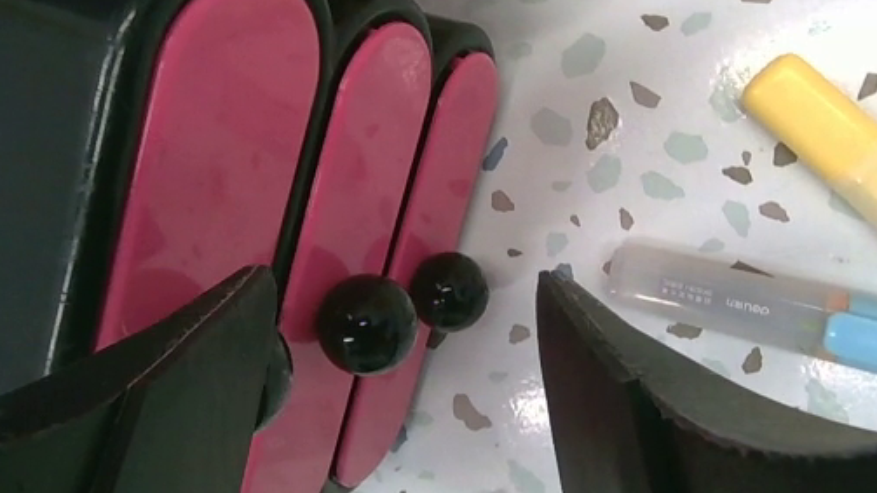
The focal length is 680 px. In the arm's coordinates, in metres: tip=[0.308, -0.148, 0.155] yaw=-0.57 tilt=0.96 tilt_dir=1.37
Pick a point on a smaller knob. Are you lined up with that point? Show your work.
Smaller knob: pixel (448, 283)
Going straight down, the gripper lands at: (575, 240)
Offset right in the image ≈ -0.036 m
Offset up in the image ≈ -0.015 m
Image right, in the arm's axes = (cos(yaw), sin(yaw)) = (cos(-0.57), sin(-0.57)) = (0.842, -0.540)
Image up, in the arm's axes = (-sin(yaw), cos(yaw)) = (0.540, 0.842)
Move = offset right * image right + offset up * image up = -0.036 * (0.842, -0.540) + (-0.015) * (0.540, 0.842) = (-0.038, 0.007) m
New position = tip + move = (0.308, -0.148) + (-0.038, 0.007) = (0.270, -0.141) m
Length of the move = sqrt((-0.038)^2 + 0.007^2) = 0.039 m
Lined up (within 0.02 m)? 0.039 >= 0.02, so no
